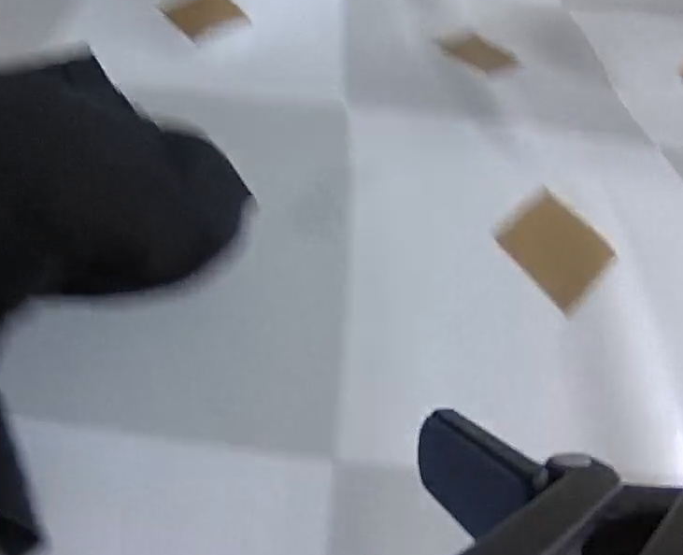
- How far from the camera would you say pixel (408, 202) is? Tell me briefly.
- Roughly 27.8 centimetres.
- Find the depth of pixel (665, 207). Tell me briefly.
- Estimated at 30.4 centimetres.
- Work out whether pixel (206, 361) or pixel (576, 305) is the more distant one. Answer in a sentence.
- Pixel (576, 305) is the more distant one.
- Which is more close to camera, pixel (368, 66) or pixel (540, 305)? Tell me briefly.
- Pixel (540, 305).
